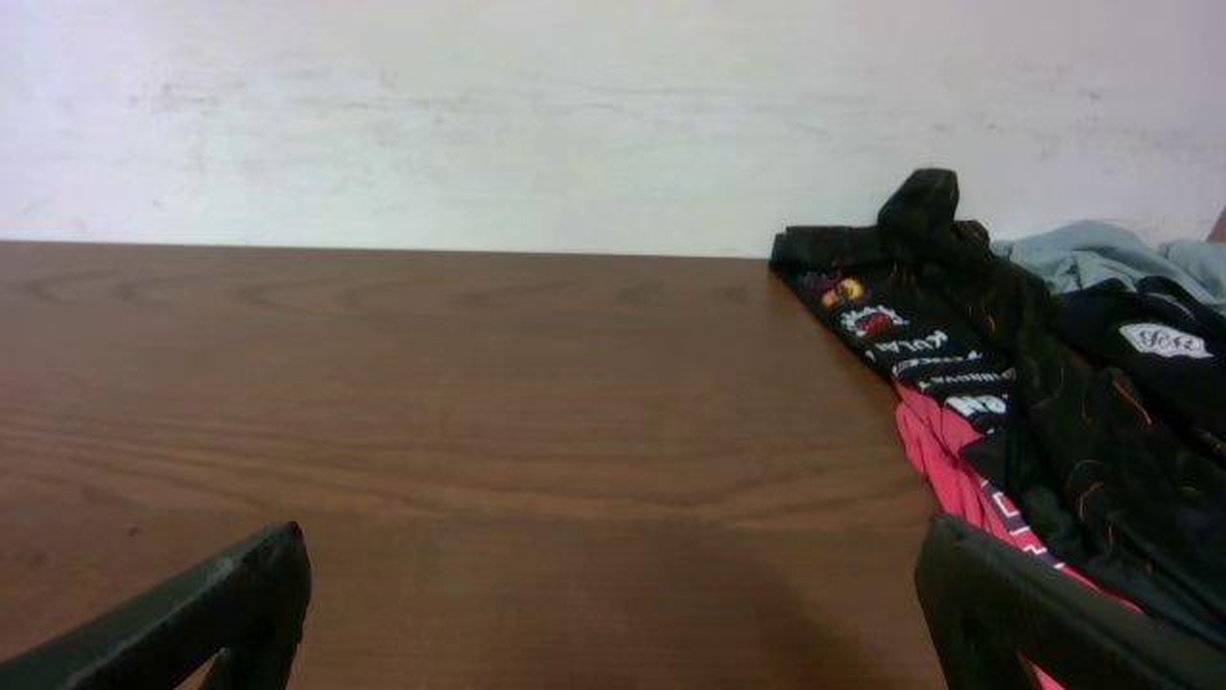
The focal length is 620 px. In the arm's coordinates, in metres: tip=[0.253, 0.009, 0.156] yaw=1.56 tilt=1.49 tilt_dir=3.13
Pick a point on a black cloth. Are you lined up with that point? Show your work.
Black cloth: pixel (1117, 491)
Going straight down, the gripper lands: below the image
Offset right in the image ≈ 0.232 m
Offset up in the image ≈ 0.148 m
Image right, in the arm's axes = (cos(yaw), sin(yaw)) = (cos(1.56), sin(1.56)) = (0.011, 1.000)
Image up, in the arm's axes = (-sin(yaw), cos(yaw)) = (-1.000, 0.011)
Move = offset right × image right + offset up × image up = 0.232 × (0.011, 1.000) + 0.148 × (-1.000, 0.011) = (-0.145, 0.234) m
New position = tip + move = (0.253, 0.009) + (-0.145, 0.234) = (0.108, 0.243) m
Length of the move = √((-0.145)² + 0.234²) = 0.275 m
Lined up (within 0.02 m)? 0.275 ≥ 0.02, so no
